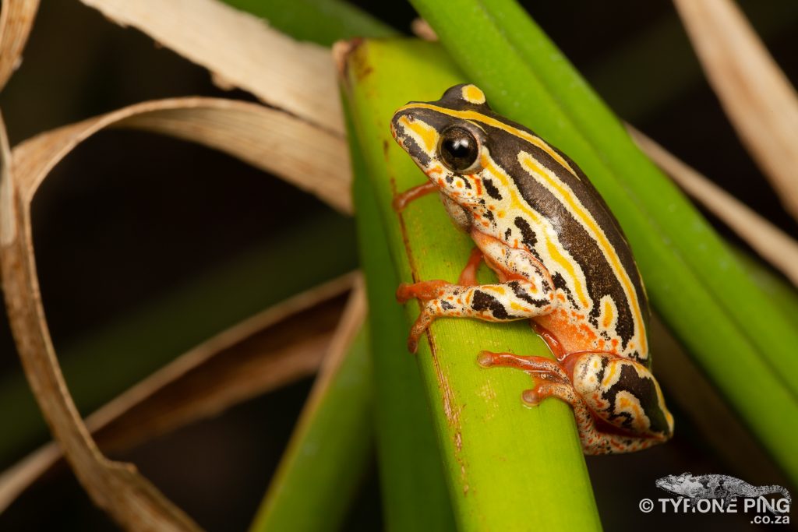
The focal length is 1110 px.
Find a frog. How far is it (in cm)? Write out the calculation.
Position in the image: (537, 266)
Edge pixels: (435, 103), (649, 444)
Apparent span = sqrt((649 - 435)^2 + (444 - 103)^2) = 403 px
Actual span ≈ 2.8 cm
Depth = focal length * actual span / apparent span = 1110 * 2.8 / 403 = 7.7 cm
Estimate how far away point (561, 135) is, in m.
0.074
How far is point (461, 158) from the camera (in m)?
0.076
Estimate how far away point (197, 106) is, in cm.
8.0
